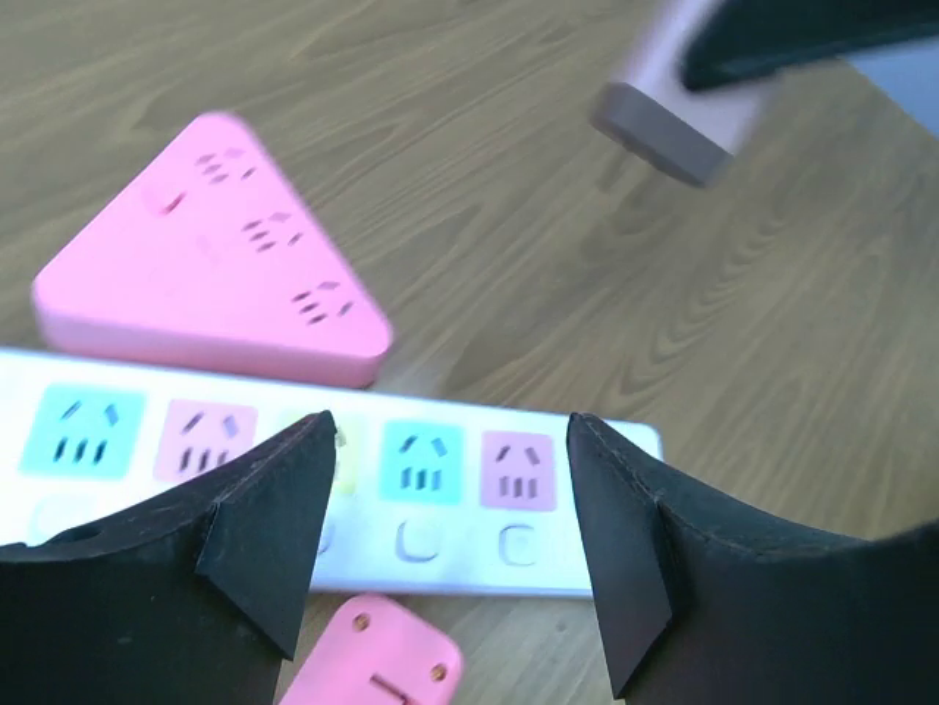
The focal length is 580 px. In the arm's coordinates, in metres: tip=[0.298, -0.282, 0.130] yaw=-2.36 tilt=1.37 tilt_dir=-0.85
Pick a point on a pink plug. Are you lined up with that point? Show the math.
Pink plug: pixel (376, 654)
Spot straight below the gripper: (398, 502)
Gap right in the picture ≈ -0.003 m
Gap up in the picture ≈ -0.054 m
Picture right, in the arm's axes = (cos(yaw), sin(yaw)) = (cos(-2.36), sin(-2.36)) = (-0.710, -0.704)
Picture up, in the arm's axes = (-sin(yaw), cos(yaw)) = (0.704, -0.710)
Move = gap right × picture right + gap up × picture up = -0.003 × (-0.710, -0.704) + (-0.054) × (0.704, -0.710) = (-0.036, 0.040) m
Goal = tip + move = (0.298, -0.282) + (-0.036, 0.040) = (0.262, -0.242) m
Length of the move = √((-0.036)² + 0.040²) = 0.054 m
Lined up (within 0.02 m)? 0.054 ≥ 0.02, so no
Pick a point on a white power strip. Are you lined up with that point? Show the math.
White power strip: pixel (451, 500)
Spot straight below the gripper: (398, 502)
Gap right in the picture ≈ 0.020 m
Gap up in the picture ≈ 0.002 m
Picture right, in the arm's axes = (cos(yaw), sin(yaw)) = (cos(-2.36), sin(-2.36)) = (-0.710, -0.704)
Picture up, in the arm's axes = (-sin(yaw), cos(yaw)) = (0.704, -0.710)
Move = gap right × picture right + gap up × picture up = 0.020 × (-0.710, -0.704) + 0.002 × (0.704, -0.710) = (-0.013, -0.015) m
Goal = tip + move = (0.298, -0.282) + (-0.013, -0.015) = (0.285, -0.297) m
Length of the move = √((-0.013)² + (-0.015)²) = 0.01985 m
Lined up (within 0.02 m)? 0.01985 < 0.02, so yes
